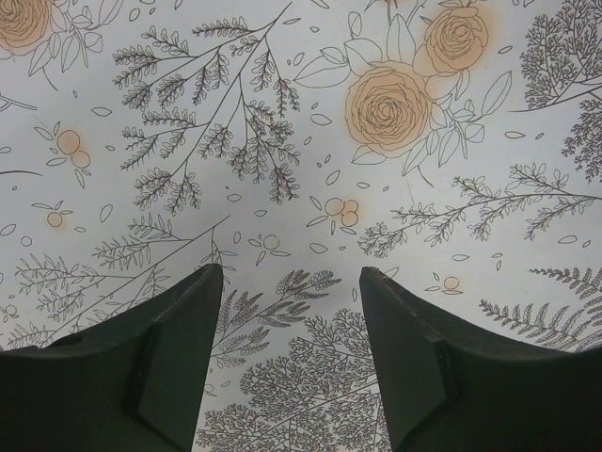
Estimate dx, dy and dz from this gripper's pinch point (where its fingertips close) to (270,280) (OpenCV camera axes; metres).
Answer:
(-0.011, 0.009, 0.046)

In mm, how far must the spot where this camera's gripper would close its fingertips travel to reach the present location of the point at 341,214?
50

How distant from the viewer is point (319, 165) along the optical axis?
0.18 metres

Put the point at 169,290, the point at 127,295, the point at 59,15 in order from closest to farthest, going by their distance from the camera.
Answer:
the point at 169,290, the point at 59,15, the point at 127,295

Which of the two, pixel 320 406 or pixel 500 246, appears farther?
pixel 320 406

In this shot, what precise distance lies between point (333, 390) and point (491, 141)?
0.15m

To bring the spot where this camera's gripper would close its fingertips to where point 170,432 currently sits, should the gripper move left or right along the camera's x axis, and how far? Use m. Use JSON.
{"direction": "left", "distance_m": 0.030}

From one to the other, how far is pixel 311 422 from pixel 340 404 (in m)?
0.02

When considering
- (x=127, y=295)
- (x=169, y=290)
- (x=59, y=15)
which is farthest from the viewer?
(x=127, y=295)

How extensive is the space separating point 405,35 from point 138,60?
0.404ft

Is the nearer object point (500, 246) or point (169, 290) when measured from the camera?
point (169, 290)

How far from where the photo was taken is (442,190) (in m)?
0.18

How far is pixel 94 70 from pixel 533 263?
0.771 feet

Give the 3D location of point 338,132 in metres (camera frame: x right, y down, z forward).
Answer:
(0.021, -0.046, 0.174)

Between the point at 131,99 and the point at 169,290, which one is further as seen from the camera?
the point at 131,99

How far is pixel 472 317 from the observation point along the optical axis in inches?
7.58

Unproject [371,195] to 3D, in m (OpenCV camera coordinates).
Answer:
(0.038, -0.017, 0.180)

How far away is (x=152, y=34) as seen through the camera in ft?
0.55

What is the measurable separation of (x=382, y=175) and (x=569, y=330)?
12.9 cm

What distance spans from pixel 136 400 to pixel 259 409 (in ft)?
0.53

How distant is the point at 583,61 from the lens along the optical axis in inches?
6.28

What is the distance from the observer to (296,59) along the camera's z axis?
16.8 centimetres

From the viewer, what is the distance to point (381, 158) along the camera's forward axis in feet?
0.58

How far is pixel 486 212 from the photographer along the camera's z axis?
17.9 centimetres

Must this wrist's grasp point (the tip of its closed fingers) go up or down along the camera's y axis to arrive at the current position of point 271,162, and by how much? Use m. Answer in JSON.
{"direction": "up", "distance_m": 0.051}

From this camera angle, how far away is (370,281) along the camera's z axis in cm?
13.5

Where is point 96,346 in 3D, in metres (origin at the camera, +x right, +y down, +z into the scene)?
(-0.038, 0.022, 0.070)
